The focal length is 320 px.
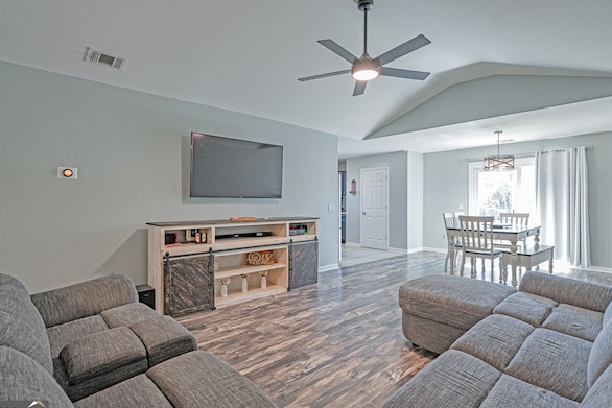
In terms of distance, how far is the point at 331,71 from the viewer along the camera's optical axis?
384cm

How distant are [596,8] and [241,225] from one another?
3905 millimetres

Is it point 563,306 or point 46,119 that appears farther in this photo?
point 46,119

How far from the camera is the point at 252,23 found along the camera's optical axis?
3.02m

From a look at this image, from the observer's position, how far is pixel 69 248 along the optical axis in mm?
3268

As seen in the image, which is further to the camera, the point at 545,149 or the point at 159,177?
the point at 545,149

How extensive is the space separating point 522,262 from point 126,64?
5.14 m

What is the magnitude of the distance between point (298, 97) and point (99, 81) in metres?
2.22

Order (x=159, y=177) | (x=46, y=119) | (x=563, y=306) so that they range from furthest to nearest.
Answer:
(x=159, y=177) > (x=46, y=119) > (x=563, y=306)

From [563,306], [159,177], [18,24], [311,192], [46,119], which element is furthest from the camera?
[311,192]

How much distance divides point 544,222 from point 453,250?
229cm

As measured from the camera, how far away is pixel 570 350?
1.60 m

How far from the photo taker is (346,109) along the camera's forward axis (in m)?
4.82

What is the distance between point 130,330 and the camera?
1.80m

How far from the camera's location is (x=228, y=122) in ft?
14.3

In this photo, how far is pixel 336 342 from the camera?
2792 millimetres

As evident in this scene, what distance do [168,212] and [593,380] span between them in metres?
3.84

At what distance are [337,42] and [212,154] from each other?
6.36 ft

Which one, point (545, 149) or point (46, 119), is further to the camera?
point (545, 149)

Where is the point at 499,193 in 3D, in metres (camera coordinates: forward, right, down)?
(6.57, 4.01, -0.22)

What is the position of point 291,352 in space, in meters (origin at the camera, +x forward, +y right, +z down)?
(2.64, -0.11, 1.19)

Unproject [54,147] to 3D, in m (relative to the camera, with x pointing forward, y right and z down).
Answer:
(3.20, -2.41, -0.54)

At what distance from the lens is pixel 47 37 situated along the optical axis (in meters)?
2.79
